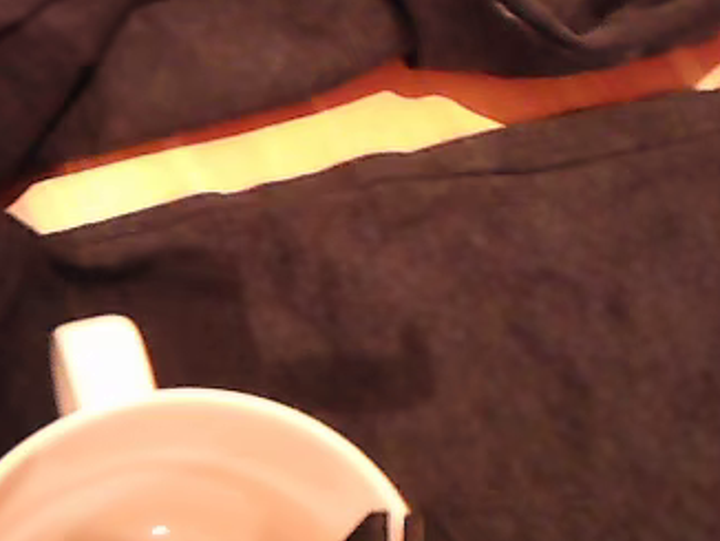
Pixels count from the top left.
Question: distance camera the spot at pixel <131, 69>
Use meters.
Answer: 0.286 meters from the camera.

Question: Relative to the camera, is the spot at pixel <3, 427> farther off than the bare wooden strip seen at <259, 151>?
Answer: No

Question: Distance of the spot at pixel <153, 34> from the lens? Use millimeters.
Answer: Around 293 millimeters.

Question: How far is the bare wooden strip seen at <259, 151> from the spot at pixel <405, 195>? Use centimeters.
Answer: Approximately 4.5 centimeters.

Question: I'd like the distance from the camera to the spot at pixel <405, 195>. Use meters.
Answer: Approximately 0.293 meters.

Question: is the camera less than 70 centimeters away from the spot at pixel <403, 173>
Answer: Yes

